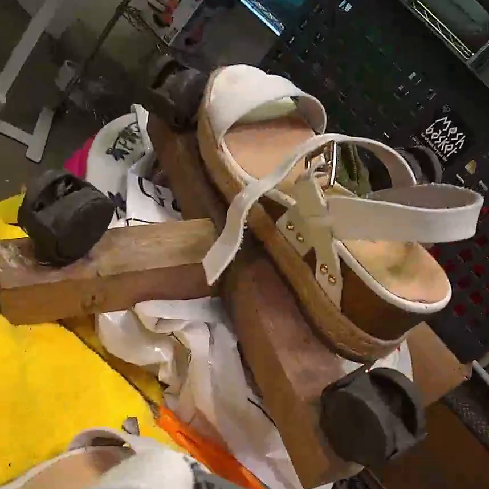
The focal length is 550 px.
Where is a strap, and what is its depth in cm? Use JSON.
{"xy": [239, 87], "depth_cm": 38.0}
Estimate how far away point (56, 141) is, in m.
2.22
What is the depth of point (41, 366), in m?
0.32
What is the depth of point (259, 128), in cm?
38.6
